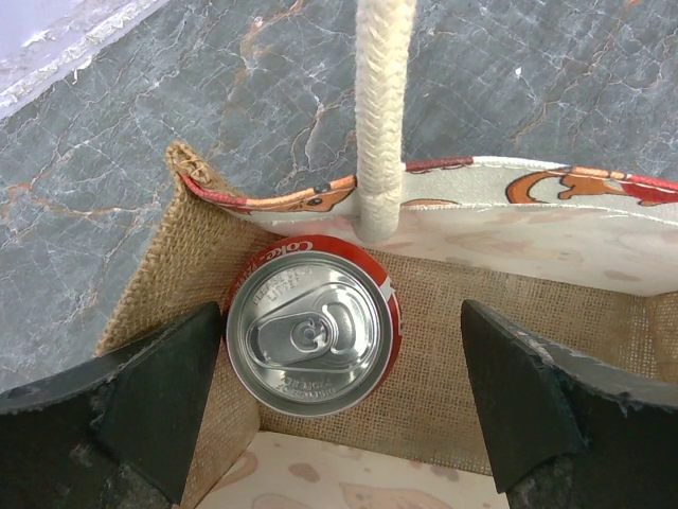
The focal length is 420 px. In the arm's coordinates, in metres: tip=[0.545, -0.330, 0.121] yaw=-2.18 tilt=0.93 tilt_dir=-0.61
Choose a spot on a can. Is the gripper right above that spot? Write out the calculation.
Can: pixel (314, 315)
Going straight down, the gripper lands at: (338, 307)
Offset right in the picture: about -0.008 m
Offset up in the picture: about -0.002 m
Picture right, in the arm's axes = (cos(yaw), sin(yaw)) = (cos(-2.18), sin(-2.18)) = (-0.572, -0.820)
Picture up, in the arm's axes = (-sin(yaw), cos(yaw)) = (0.820, -0.572)
Move = offset right * picture right + offset up * picture up = -0.008 * (-0.572, -0.820) + (-0.002) * (0.820, -0.572) = (0.003, 0.008) m
New position = tip + move = (0.545, -0.330) + (0.003, 0.008) = (0.548, -0.322) m
Length of the move = sqrt(0.003^2 + 0.008^2) = 0.009 m
Lined up (within 0.02 m)? 0.009 < 0.02, so yes
